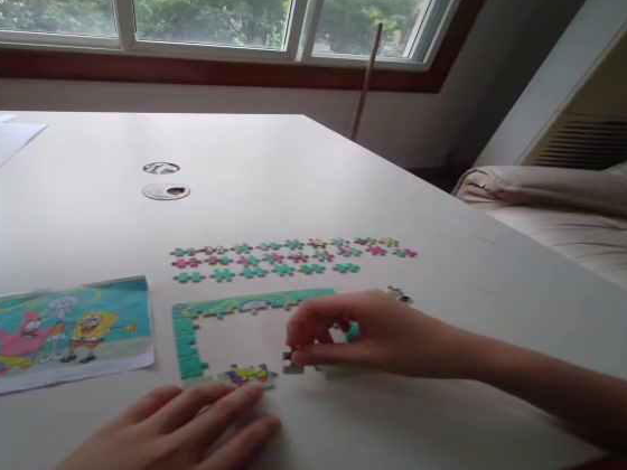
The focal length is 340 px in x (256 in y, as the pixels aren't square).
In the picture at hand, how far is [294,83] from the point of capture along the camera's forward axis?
1554 millimetres

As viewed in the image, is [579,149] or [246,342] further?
[579,149]

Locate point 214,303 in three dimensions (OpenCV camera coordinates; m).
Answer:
(-0.088, 0.081, 0.300)

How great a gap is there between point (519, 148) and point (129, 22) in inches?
71.40

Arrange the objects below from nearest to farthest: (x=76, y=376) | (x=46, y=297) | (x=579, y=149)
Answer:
(x=76, y=376) < (x=46, y=297) < (x=579, y=149)

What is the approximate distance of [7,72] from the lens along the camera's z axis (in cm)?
117.2

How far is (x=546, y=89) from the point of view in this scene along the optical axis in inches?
64.96

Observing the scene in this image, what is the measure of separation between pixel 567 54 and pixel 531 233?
3.441ft

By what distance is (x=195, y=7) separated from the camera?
22.622ft

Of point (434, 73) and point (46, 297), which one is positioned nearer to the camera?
point (46, 297)

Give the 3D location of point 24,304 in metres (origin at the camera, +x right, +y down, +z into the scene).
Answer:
(-0.244, 0.080, 0.257)

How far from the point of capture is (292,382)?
0.841 feet

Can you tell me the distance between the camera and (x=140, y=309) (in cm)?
27.8

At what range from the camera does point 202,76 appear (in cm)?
142.1

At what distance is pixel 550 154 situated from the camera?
1786 mm

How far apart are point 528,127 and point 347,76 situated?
875 mm

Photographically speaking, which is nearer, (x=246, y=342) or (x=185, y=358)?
(x=185, y=358)

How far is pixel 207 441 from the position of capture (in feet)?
0.590

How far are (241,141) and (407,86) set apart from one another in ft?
4.728

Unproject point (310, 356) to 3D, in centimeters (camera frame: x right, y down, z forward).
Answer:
(-0.4, 10.8, 24.7)

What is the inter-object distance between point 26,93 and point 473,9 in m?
2.147

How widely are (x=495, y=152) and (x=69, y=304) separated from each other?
2078 mm

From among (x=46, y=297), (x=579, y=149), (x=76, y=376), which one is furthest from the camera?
(x=579, y=149)
